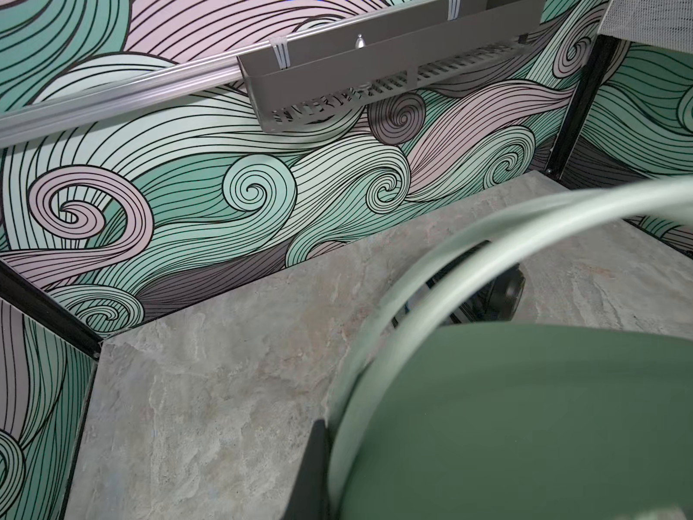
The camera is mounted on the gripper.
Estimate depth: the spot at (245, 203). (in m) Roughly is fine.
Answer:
0.58 m.
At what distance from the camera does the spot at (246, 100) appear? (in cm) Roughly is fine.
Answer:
47 cm.
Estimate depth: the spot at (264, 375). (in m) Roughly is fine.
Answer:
0.51 m.
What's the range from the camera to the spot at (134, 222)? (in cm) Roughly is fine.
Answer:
52 cm.
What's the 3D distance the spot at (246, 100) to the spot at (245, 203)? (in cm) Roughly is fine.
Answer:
18 cm.
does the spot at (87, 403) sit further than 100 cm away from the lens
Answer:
No.
